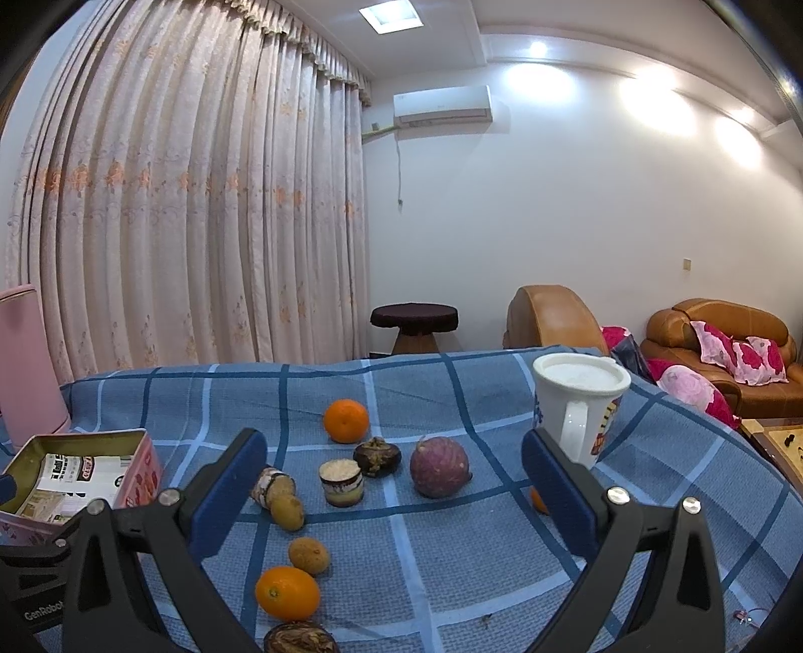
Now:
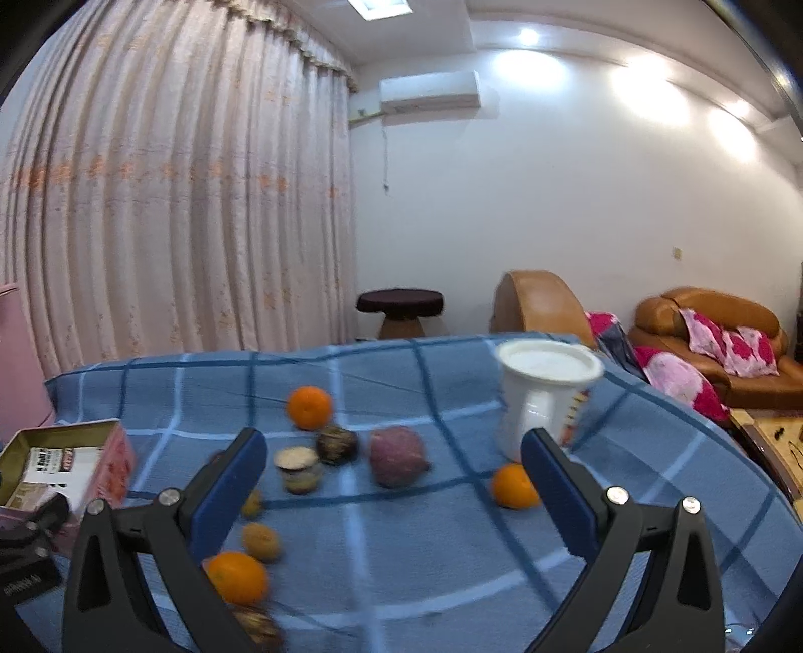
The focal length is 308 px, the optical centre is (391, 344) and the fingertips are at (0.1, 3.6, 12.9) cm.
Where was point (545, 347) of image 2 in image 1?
[575, 360]
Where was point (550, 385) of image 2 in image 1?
[587, 395]
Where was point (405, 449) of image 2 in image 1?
[449, 459]
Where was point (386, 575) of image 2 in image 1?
[437, 582]
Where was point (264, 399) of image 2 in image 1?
[298, 412]
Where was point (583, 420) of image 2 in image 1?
[611, 429]
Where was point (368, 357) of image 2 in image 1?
[401, 371]
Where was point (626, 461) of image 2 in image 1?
[652, 466]
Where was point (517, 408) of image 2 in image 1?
[554, 419]
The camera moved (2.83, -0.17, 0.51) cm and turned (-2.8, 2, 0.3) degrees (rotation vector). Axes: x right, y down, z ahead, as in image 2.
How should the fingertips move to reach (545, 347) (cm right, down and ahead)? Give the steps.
Same point in image 1: (575, 360)
Lens distortion: too large to triangulate
Depth ≈ 28.3 cm
Right of the camera ≈ 15.4 cm
Down from the camera ≈ 0.4 cm
Offset = (right, down, depth) - fingertips = (15.4, 0.4, 28.3) - (0.1, 3.6, 12.9) = (15.3, -3.2, 15.4) cm
Between the fingers? no
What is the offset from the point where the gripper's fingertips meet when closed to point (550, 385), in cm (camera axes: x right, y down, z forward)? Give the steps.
Same point in image 1: (587, 395)
Lens distortion: too large to triangulate
Depth ≈ 21.3 cm
Right of the camera ≈ 12.2 cm
Down from the camera ≈ 3.1 cm
Offset = (right, down, depth) - fingertips = (12.2, 3.1, 21.3) - (0.1, 3.6, 12.9) = (12.1, -0.5, 8.4) cm
Between the fingers? no
